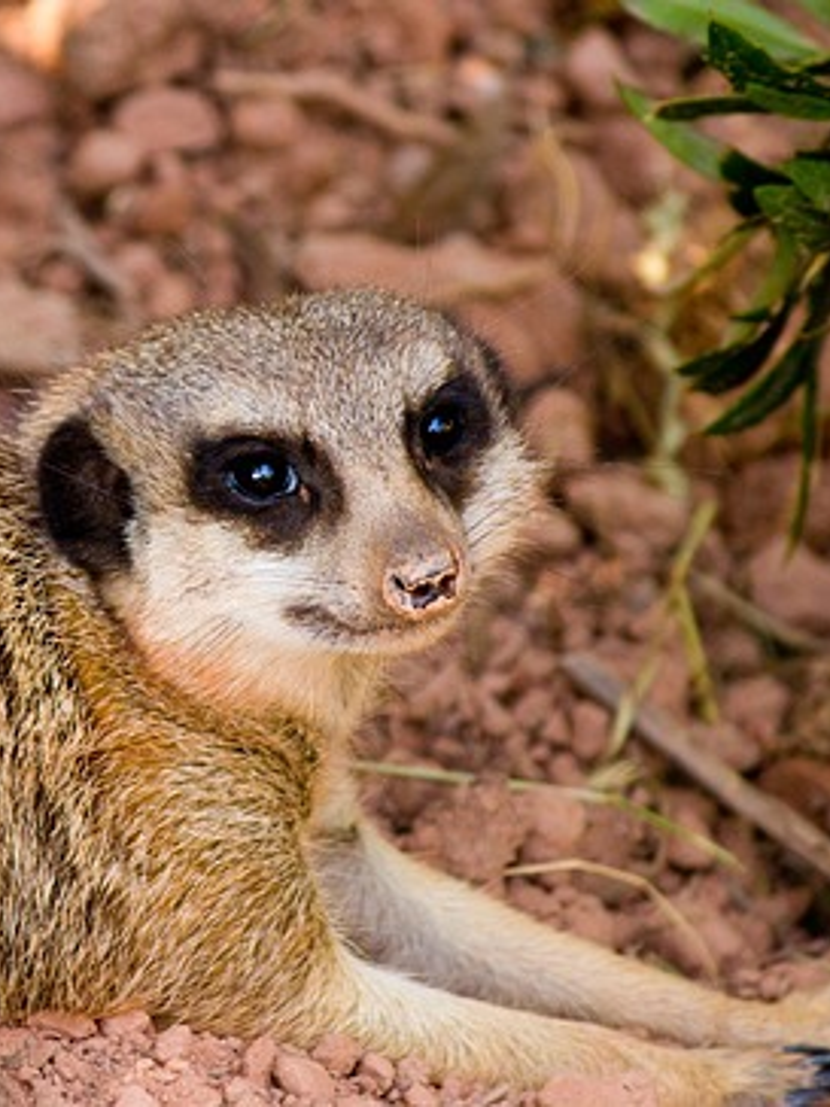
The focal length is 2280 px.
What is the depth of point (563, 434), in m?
4.344
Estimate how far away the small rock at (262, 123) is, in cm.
473.4
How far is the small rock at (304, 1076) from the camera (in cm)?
294.7
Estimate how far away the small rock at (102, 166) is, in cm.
464.1
